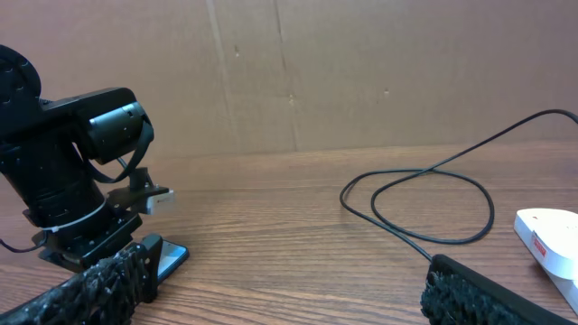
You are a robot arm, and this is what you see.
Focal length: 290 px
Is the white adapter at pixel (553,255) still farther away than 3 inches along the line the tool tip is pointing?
yes
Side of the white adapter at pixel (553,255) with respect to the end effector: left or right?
right
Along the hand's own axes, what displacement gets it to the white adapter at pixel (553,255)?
right 9.1 inches, down 4.3 inches, forward 4.9 inches
